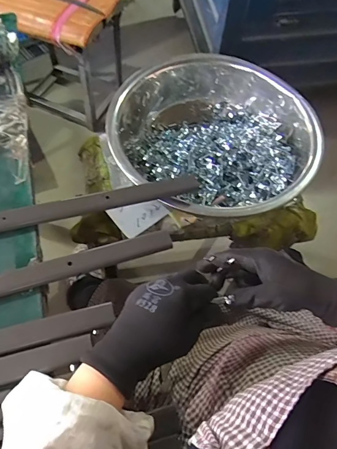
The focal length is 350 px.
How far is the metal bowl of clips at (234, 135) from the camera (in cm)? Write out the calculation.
Opposite edges: (105, 135), (323, 135)
Real size ~ 42.0 cm
Size in pixels = 323 - 105 = 218 px
Distance from the camera = focal length * real size / size in pixels = 350 * 42.0 / 218 = 67.4 cm
